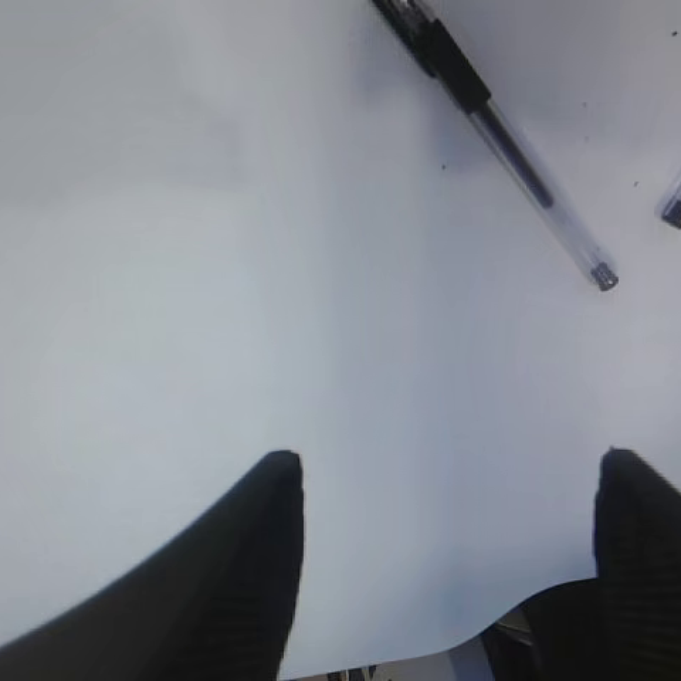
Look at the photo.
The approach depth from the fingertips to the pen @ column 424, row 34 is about 142 millimetres.
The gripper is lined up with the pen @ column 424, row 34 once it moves 8 millimetres left and 77 millimetres up.
